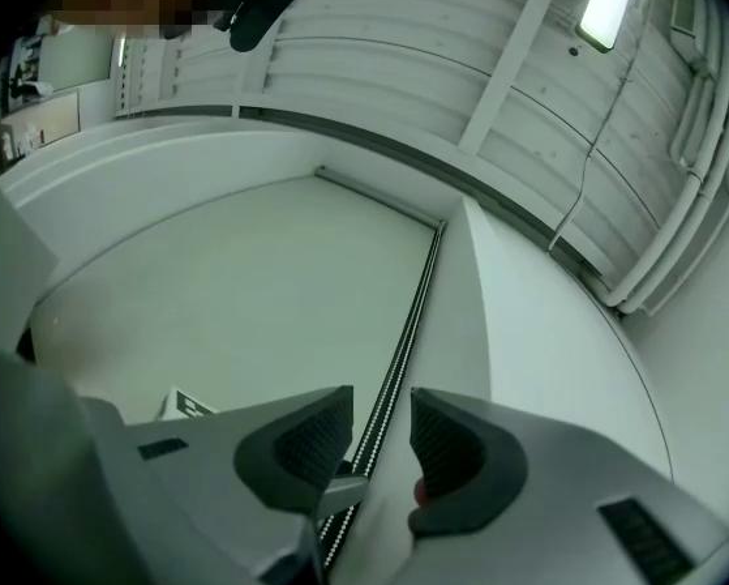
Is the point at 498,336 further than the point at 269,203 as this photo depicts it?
No

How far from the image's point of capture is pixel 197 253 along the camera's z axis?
0.41m

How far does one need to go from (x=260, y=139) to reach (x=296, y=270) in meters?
0.62

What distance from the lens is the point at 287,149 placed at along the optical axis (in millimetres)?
756

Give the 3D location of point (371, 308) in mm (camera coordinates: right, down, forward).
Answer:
(15, 39, 460)

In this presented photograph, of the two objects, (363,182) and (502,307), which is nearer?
(502,307)

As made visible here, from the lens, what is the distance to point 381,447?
10.79 inches

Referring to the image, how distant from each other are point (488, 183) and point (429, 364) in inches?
41.50

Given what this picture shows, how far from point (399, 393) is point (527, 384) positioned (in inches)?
9.74

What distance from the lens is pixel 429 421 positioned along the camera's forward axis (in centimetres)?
8.5

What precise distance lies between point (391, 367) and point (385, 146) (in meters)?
1.35

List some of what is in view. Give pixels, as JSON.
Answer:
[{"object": "chain", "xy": [385, 406]}]

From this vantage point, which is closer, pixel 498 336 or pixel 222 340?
pixel 498 336

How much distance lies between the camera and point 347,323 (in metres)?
0.41

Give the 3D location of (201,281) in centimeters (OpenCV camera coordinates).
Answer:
(-35.2, -2.2, 36.2)

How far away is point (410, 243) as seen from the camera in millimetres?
762

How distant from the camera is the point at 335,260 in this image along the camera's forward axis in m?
0.55

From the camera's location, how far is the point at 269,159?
2.333 feet
